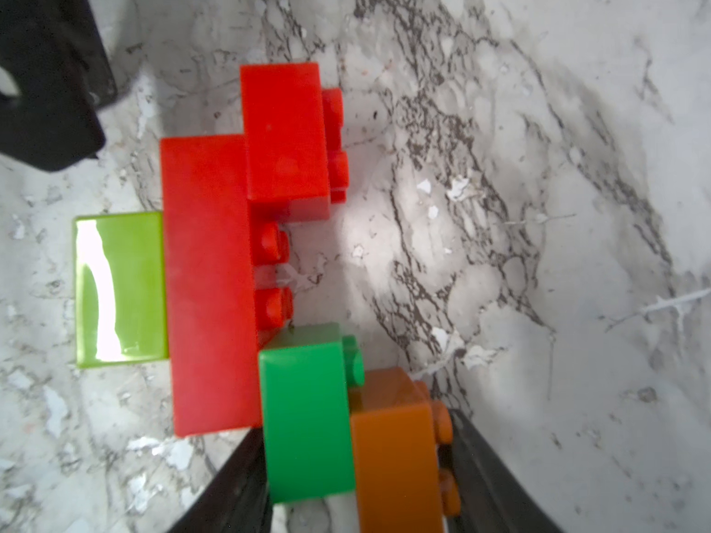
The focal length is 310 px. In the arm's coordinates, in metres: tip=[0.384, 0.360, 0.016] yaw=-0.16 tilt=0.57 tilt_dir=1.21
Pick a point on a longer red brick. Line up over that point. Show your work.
Longer red brick: at (209, 287)
Where the gripper would land: (356, 431)
Offset right in the image ≈ -0.037 m
Offset up in the image ≈ 0.041 m
Image right, in the arm's axes = (cos(yaw), sin(yaw)) = (cos(-0.16), sin(-0.16)) = (0.987, -0.159)
Image up, in the arm's axes = (-sin(yaw), cos(yaw)) = (0.159, 0.987)
Move = offset right * image right + offset up * image up = -0.037 * (0.987, -0.159) + 0.041 * (0.159, 0.987) = (-0.030, 0.046) m
New position = tip + move = (0.384, 0.360) + (-0.030, 0.046) = (0.354, 0.406) m
Distance to move = sqrt((-0.030)^2 + 0.046^2) = 0.055 m
Lined up already (within 0.02 m)? 0.055 >= 0.02, so no
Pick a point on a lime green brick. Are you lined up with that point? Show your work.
Lime green brick: at (120, 287)
Where the gripper would land: (356, 431)
Offset right in the image ≈ -0.058 m
Offset up in the image ≈ 0.040 m
Image right, in the arm's axes = (cos(yaw), sin(yaw)) = (cos(-0.16), sin(-0.16)) = (0.987, -0.159)
Image up, in the arm's axes = (-sin(yaw), cos(yaw)) = (0.159, 0.987)
Move = offset right * image right + offset up * image up = -0.058 * (0.987, -0.159) + 0.040 * (0.159, 0.987) = (-0.051, 0.049) m
New position = tip + move = (0.384, 0.360) + (-0.051, 0.049) = (0.333, 0.409) m
Distance to move = sqrt((-0.051)^2 + 0.049^2) = 0.071 m
Lined up (within 0.02 m)? 0.071 >= 0.02, so no
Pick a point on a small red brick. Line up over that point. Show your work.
Small red brick: at (284, 133)
Where the gripper would land: (356, 431)
Offset right in the image ≈ -0.021 m
Offset up in the image ≈ 0.076 m
Image right, in the arm's axes = (cos(yaw), sin(yaw)) = (cos(-0.16), sin(-0.16)) = (0.987, -0.159)
Image up, in the arm's axes = (-sin(yaw), cos(yaw)) = (0.159, 0.987)
Move = offset right * image right + offset up * image up = -0.021 * (0.987, -0.159) + 0.076 * (0.159, 0.987) = (-0.009, 0.078) m
New position = tip + move = (0.384, 0.360) + (-0.009, 0.078) = (0.375, 0.438) m
Distance to move = sqrt((-0.009)^2 + 0.078^2) = 0.079 m
Lined up already (within 0.02 m)? 0.079 >= 0.02, so no
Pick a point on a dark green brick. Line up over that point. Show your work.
Dark green brick: at (308, 420)
Where the gripper would land: (356, 431)
Offset right in the image ≈ -0.014 m
Offset up in the image ≈ 0.013 m
Image right, in the arm's axes = (cos(yaw), sin(yaw)) = (cos(-0.16), sin(-0.16)) = (0.987, -0.159)
Image up, in the arm's axes = (-sin(yaw), cos(yaw)) = (0.159, 0.987)
Move = offset right * image right + offset up * image up = -0.014 * (0.987, -0.159) + 0.013 * (0.159, 0.987) = (-0.012, 0.015) m
New position = tip + move = (0.384, 0.360) + (-0.012, 0.015) = (0.372, 0.375) m
Distance to move = sqrt((-0.012)^2 + 0.015^2) = 0.019 m
Lined up already (within 0.02 m)? 0.019 < 0.02, so yes
